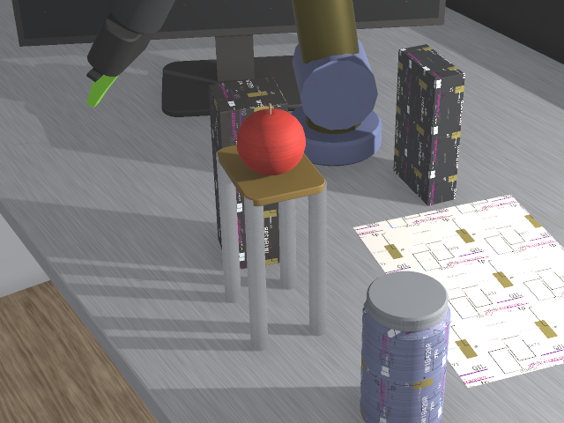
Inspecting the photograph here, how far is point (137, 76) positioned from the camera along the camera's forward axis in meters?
1.627

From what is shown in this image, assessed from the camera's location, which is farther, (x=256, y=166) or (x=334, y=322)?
(x=334, y=322)

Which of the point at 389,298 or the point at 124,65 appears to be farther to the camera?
the point at 124,65

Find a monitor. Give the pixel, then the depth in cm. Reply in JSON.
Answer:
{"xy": [211, 22], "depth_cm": 152.2}

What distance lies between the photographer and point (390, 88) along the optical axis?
1.574 meters

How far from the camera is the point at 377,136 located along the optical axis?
1.399 meters

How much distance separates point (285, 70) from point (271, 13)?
113mm

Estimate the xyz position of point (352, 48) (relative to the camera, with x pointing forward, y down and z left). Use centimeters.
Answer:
(133.6, -20.5, -8.8)

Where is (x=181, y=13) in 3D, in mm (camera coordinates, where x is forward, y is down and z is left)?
(1511, -280, 143)

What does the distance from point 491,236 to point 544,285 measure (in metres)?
0.105

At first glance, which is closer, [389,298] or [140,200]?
[389,298]

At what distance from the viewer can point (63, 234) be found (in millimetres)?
1267

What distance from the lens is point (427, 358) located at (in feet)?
3.018

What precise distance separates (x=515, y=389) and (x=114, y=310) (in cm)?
42.7

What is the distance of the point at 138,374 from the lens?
41.57 inches

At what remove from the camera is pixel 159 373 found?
1058 mm

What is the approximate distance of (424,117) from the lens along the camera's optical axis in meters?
1.258

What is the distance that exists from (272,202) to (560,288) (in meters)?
0.366
